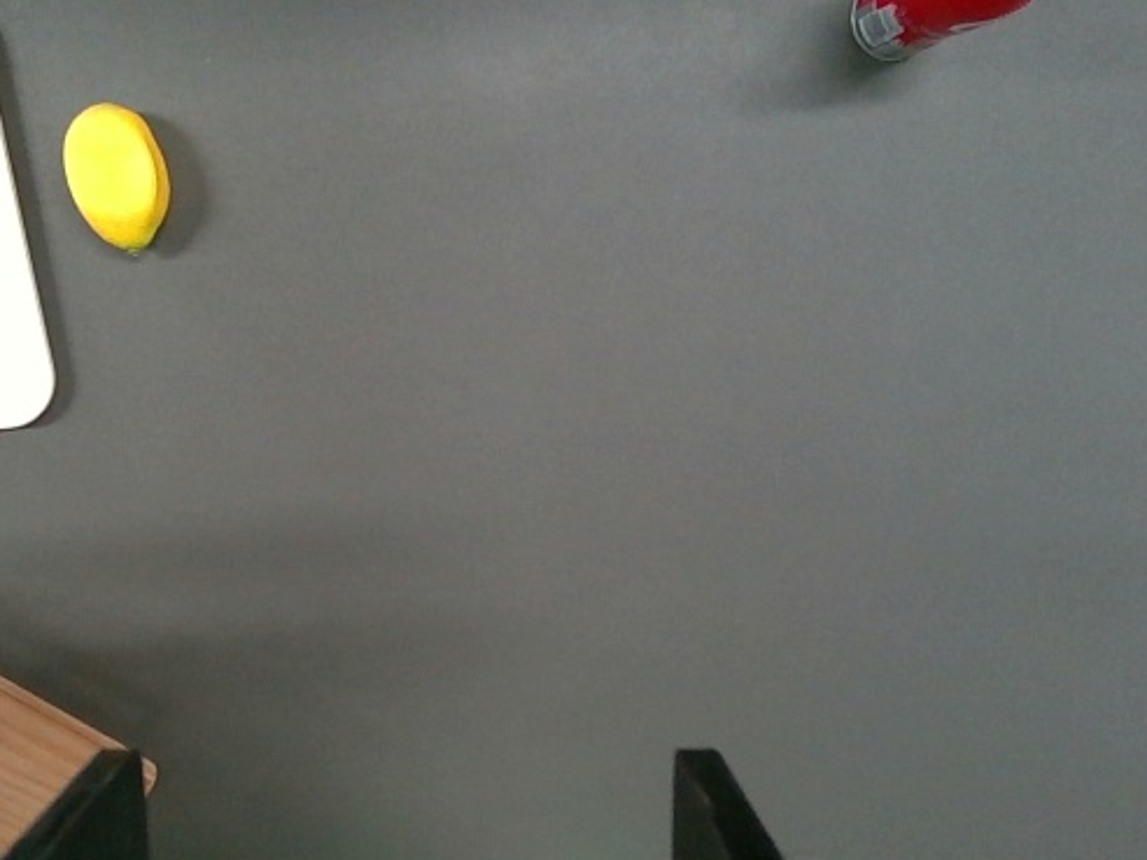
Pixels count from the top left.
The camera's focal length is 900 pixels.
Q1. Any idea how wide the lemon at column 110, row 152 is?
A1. The lemon at column 110, row 152: about 0.059 m.

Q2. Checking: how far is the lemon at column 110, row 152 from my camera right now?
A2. It's roughly 0.522 m from the lens.

